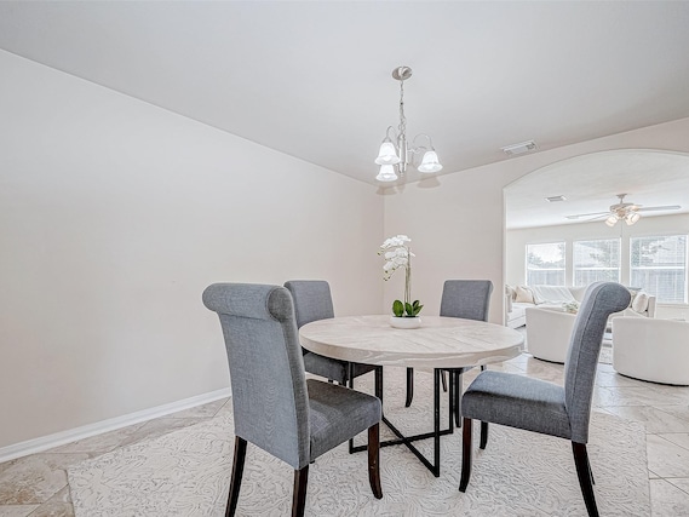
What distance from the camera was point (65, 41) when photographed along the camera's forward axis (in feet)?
6.01

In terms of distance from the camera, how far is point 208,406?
271 cm

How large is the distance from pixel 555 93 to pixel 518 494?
244cm

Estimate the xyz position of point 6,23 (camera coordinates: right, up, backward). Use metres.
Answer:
(-1.69, 1.17, -1.70)

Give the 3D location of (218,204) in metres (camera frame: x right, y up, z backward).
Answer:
(-1.08, 0.47, -2.90)

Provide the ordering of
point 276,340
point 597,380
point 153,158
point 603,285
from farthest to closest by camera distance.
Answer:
point 597,380 > point 153,158 > point 603,285 > point 276,340

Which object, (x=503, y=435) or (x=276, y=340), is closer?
(x=276, y=340)

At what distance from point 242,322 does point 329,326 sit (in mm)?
835

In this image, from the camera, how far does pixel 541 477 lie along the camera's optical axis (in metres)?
1.72

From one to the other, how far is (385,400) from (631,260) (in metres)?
7.26

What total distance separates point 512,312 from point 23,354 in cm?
652

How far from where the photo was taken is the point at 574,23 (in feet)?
5.39

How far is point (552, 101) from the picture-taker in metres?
2.40

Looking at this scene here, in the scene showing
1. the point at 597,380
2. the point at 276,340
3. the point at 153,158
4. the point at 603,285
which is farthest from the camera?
the point at 597,380

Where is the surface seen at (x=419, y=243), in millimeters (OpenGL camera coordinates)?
(1001, 193, -4491)

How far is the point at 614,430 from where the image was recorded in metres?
2.23

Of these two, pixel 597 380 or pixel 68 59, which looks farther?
pixel 597 380

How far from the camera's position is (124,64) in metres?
2.02

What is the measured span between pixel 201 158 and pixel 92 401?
6.26ft

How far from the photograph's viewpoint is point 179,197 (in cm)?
265

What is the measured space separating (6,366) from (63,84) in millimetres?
1702

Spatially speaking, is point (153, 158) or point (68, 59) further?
point (153, 158)

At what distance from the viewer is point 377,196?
15.6ft
